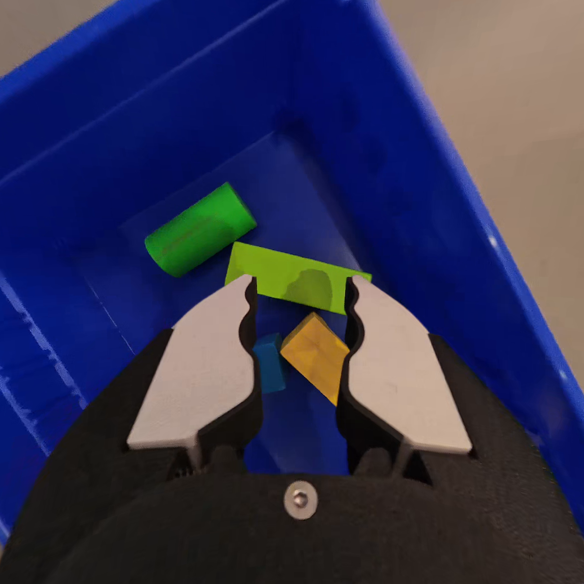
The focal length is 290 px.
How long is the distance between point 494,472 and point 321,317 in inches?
5.87

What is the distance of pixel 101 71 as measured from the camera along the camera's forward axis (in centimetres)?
10.7

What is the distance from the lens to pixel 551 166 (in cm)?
18.5

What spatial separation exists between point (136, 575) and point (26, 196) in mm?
166

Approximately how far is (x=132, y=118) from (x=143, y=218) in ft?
0.276

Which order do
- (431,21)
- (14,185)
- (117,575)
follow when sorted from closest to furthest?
(117,575), (14,185), (431,21)

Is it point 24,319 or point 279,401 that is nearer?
point 24,319

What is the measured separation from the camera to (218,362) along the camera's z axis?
82 millimetres

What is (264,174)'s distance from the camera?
0.197 metres

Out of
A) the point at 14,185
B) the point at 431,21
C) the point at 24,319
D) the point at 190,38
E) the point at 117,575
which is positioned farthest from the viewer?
the point at 431,21

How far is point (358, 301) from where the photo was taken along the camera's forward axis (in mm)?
108

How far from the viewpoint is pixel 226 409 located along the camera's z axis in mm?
68

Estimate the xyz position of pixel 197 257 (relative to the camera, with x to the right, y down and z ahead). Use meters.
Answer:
(-0.057, -0.021, 0.180)

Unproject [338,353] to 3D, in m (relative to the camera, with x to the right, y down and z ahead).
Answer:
(0.028, 0.037, 0.171)

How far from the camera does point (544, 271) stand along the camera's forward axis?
0.191 m

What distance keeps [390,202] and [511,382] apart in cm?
9.9

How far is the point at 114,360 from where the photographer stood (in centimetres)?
19.4

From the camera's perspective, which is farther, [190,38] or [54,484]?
[190,38]

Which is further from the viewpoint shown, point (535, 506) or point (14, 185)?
point (14, 185)

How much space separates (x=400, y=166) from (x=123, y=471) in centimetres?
13.2

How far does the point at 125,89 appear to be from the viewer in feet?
0.382

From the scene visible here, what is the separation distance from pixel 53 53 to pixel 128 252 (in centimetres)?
12.3

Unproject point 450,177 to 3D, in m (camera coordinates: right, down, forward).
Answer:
(0.054, -0.039, 0.097)
